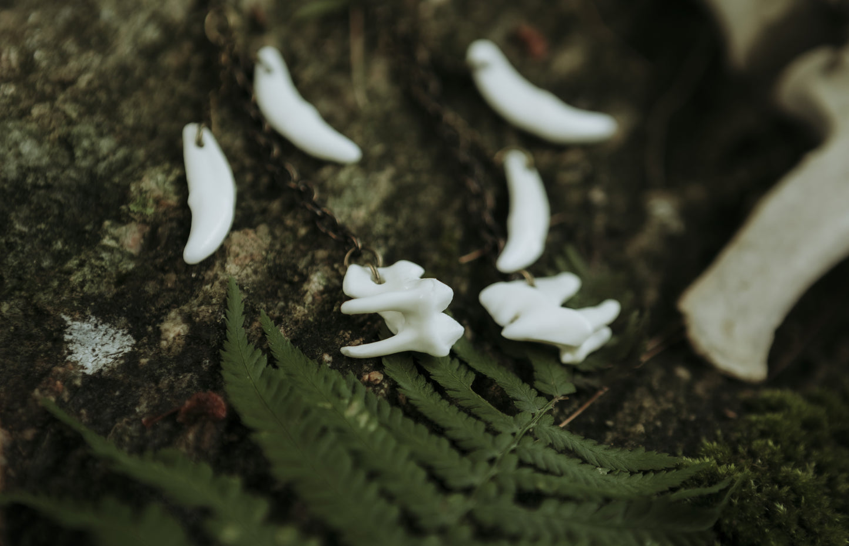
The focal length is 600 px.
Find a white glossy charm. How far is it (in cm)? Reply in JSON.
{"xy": [532, 101], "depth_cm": 11.3}
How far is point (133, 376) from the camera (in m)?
0.080
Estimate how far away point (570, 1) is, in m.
0.134
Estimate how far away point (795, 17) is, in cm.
11.9
